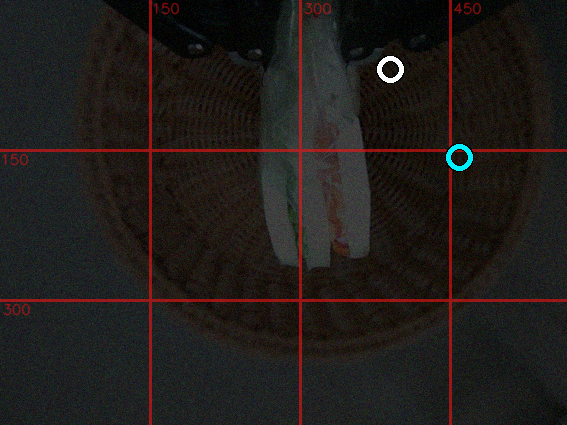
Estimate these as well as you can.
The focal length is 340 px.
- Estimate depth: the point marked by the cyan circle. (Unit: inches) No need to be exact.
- 10 inches
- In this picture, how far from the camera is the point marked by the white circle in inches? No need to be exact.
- 10 inches
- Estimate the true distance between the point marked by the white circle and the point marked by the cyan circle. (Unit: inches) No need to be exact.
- 3 inches
